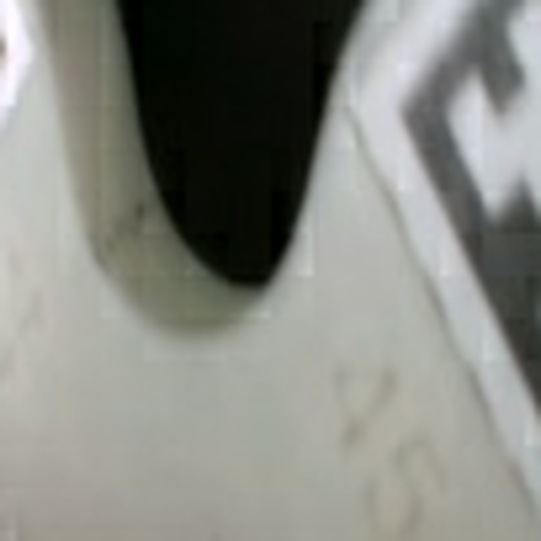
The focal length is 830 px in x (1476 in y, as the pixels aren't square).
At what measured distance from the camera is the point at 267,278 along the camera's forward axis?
111 millimetres

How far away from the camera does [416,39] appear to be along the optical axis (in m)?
0.066

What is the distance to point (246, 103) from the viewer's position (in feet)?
0.356

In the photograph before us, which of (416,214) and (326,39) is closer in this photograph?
(416,214)

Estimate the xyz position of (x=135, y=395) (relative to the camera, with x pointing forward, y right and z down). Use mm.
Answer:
(79, -13, 7)

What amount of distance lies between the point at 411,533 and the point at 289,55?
47 millimetres

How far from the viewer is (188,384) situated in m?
0.077

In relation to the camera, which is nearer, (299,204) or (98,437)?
(98,437)

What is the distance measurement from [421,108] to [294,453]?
0.068ft

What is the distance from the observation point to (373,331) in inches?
2.78

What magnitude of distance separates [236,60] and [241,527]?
4.2 centimetres

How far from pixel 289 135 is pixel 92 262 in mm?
39

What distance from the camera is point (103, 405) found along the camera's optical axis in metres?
0.080

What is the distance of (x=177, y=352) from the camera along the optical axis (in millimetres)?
77

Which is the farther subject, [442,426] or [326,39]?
[326,39]

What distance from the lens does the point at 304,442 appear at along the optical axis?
0.243ft

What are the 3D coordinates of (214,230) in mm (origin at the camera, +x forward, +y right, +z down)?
(110, -7, -3)

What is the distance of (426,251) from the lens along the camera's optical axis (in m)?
0.068

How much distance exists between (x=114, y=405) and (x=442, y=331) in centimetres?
3.2

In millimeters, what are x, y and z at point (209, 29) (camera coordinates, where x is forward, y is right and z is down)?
(107, -8, -17)
